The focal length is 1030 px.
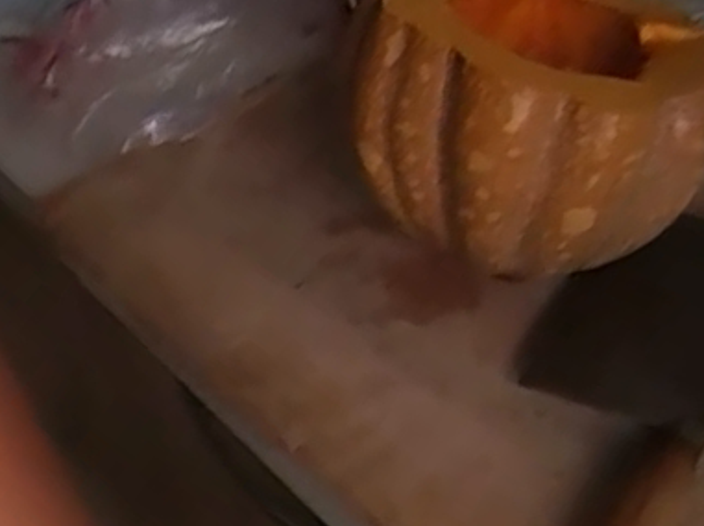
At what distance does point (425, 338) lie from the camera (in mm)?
599

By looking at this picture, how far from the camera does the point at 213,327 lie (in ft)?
2.043

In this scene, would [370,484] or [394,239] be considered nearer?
[370,484]

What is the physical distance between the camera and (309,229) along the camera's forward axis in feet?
2.235

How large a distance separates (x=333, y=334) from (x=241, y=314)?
6.0 cm

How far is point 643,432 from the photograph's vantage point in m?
0.526

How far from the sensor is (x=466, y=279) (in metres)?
0.629

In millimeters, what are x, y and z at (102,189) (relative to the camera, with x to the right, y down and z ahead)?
(-176, -52, 727)

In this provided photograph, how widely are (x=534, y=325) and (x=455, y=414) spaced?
0.280 ft

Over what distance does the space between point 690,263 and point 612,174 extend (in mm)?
129

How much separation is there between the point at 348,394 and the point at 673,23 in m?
0.266

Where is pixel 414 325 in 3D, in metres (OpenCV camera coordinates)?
(0.037, 0.037, 0.612)

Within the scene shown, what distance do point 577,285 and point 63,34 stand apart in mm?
511

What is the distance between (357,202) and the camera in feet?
2.302

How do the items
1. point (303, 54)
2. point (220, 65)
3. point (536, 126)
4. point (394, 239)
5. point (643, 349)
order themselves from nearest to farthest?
point (536, 126)
point (643, 349)
point (394, 239)
point (220, 65)
point (303, 54)

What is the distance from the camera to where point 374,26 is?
555 mm

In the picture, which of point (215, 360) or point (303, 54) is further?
point (303, 54)

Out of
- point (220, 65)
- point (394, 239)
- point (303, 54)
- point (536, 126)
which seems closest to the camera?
point (536, 126)

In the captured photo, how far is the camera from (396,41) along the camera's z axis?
0.550 m

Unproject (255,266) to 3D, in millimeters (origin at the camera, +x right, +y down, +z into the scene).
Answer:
(-61, 2, 657)

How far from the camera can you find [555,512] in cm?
50.2

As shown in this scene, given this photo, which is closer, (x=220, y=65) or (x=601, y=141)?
(x=601, y=141)

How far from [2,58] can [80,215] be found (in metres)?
0.346
